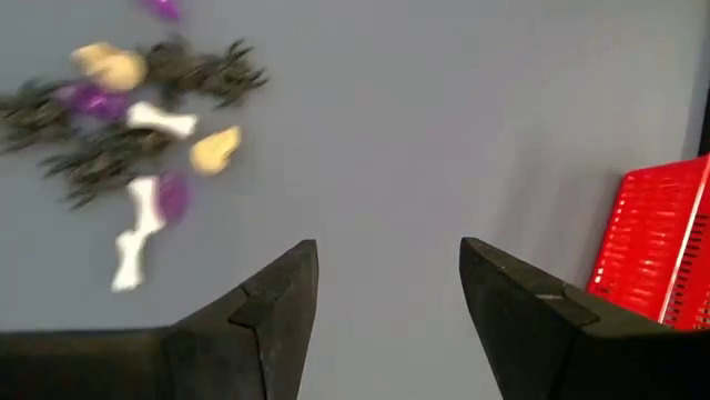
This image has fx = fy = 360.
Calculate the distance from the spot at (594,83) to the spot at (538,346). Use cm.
27.4 cm.
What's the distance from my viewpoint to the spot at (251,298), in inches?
2.7 in.
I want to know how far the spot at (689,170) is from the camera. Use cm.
24.1 cm.
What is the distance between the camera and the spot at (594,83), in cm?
27.0 cm.
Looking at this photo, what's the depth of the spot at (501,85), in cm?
23.6 cm.
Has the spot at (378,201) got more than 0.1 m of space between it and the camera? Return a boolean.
True
